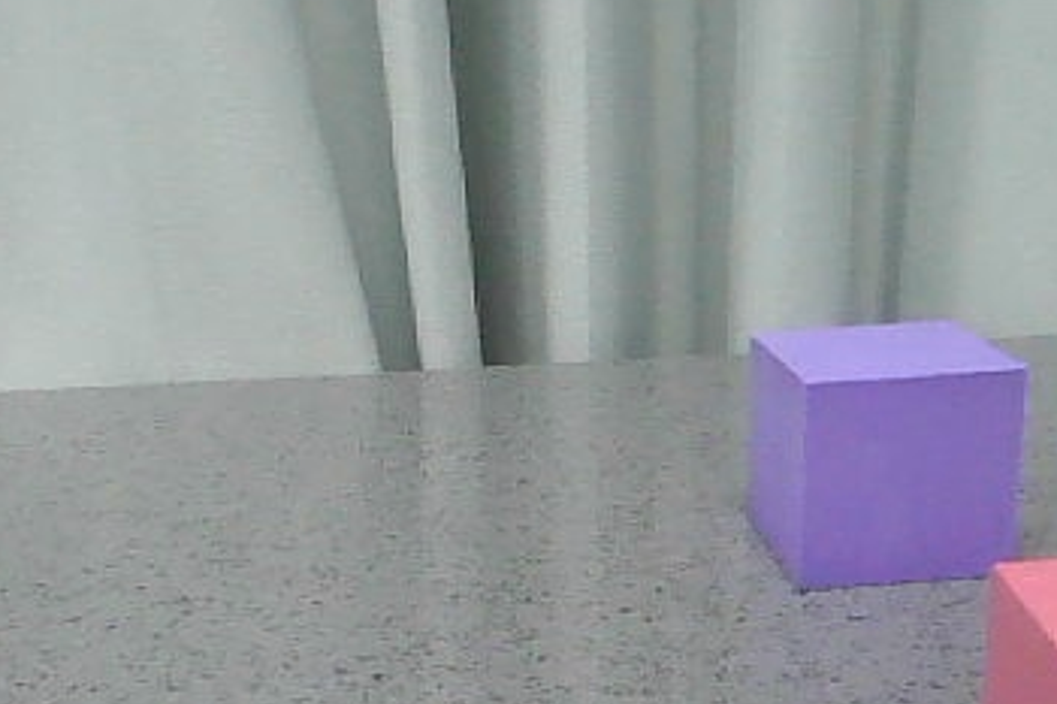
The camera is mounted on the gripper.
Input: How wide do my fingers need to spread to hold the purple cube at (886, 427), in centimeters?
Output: 7.8 centimeters
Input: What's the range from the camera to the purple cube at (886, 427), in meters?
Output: 0.396 meters
